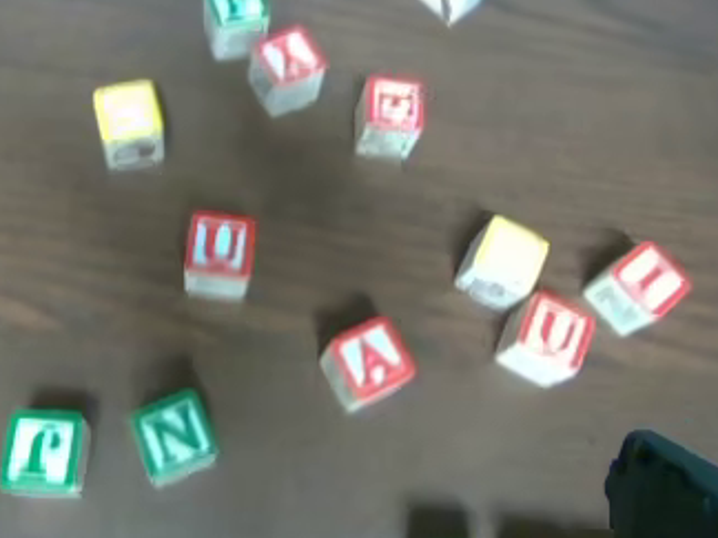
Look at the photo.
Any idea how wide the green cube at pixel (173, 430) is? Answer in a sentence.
The span of the green cube at pixel (173, 430) from edge to edge is 30 mm.
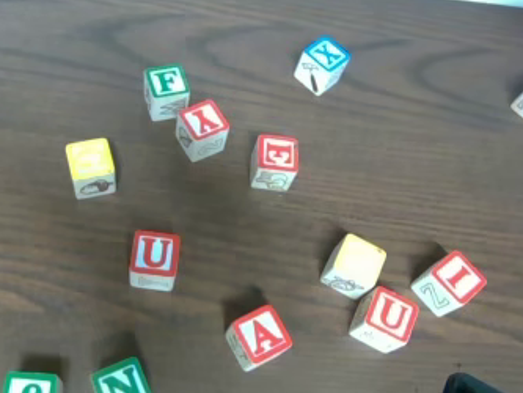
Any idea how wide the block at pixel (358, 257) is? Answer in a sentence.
The span of the block at pixel (358, 257) from edge to edge is 34 mm.
